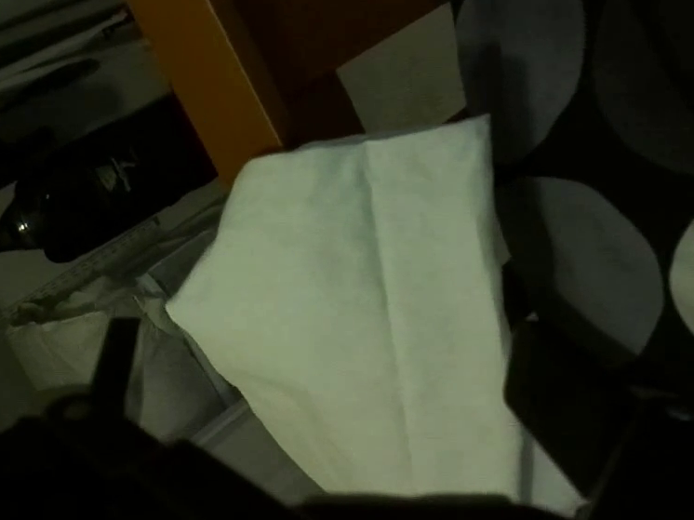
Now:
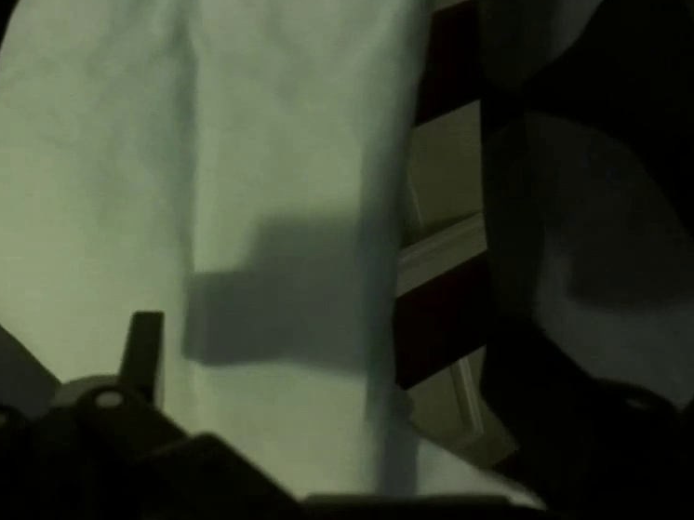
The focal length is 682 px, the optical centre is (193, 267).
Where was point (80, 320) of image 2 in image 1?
[316, 344]
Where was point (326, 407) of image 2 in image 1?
[480, 356]
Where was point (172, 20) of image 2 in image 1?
[354, 170]
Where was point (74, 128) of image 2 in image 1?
[303, 235]
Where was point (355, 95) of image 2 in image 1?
[465, 192]
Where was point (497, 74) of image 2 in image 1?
[500, 158]
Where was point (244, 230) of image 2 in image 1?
[414, 270]
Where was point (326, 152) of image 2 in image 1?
[455, 222]
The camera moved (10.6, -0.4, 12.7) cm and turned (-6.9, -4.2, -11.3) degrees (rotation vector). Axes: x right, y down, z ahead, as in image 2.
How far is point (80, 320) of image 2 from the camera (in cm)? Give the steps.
Same point in image 1: (316, 344)
Lens distortion: small
Corrected for the turn = (316, 344) rotated by (6.9, 4.2, 11.3) degrees = (357, 290)
Shift in x = 357 - 80 = 277 px
Pixels from centre = 357 - 193 = 164 px
Depth = (focal length · move right - pixels from centre · move ahead) / shift = (682 · 10.6 - 164 · 12.7) / 277 = (7229.2 - 2082.8) / 277 = 5146.4 / 277 = 18.6 cm
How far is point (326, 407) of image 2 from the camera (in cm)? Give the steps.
Same point in image 1: (480, 356)
Lens distortion: small
Corrected for the turn = (480, 356) rotated by (6.9, 4.2, 11.3) degrees = (520, 336)
Shift in x = 520 - 326 = 194 px
Pixels from centre = 520 - 193 = 327 px
Depth = (focal length · move right - pixels from centre · move ahead) / shift = (682 · 10.6 - 327 · 12.7) / 194 = (7229.2 - 4152.9) / 194 = 3076.3 / 194 = 15.9 cm
